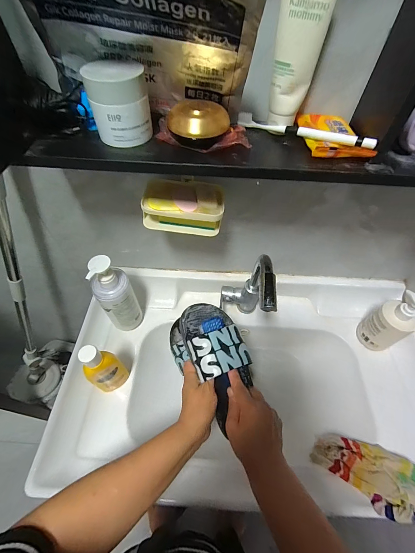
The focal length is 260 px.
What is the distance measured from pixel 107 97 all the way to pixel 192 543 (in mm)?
638

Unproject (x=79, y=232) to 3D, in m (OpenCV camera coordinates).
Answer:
(-0.289, -0.101, 0.581)

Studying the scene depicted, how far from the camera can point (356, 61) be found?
32.2cm

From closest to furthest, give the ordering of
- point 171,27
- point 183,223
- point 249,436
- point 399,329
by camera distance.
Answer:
1. point 171,27
2. point 249,436
3. point 183,223
4. point 399,329

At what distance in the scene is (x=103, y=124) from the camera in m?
0.316

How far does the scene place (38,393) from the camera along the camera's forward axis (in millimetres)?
1041

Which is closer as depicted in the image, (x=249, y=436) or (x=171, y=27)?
(x=171, y=27)

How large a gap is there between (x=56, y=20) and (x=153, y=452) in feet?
1.750

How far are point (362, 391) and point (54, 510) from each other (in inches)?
24.21

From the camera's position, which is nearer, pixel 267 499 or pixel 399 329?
pixel 267 499

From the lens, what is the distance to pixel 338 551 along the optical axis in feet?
0.896

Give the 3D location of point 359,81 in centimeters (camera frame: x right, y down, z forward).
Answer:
(19.9, -25.6, 33.6)

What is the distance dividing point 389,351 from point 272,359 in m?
0.287

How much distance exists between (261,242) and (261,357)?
1.075ft

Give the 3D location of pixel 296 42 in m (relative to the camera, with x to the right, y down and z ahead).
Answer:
(0.101, -0.265, 0.291)

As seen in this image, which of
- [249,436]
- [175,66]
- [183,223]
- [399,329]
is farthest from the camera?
[399,329]

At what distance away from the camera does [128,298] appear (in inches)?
22.42

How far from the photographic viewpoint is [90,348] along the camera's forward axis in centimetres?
44.3

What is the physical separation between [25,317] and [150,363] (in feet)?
1.324

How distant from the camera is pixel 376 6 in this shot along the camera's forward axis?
11.19 inches

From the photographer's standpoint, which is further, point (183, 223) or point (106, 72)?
point (183, 223)

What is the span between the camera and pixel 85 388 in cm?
57.0

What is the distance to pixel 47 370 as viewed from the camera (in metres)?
1.077
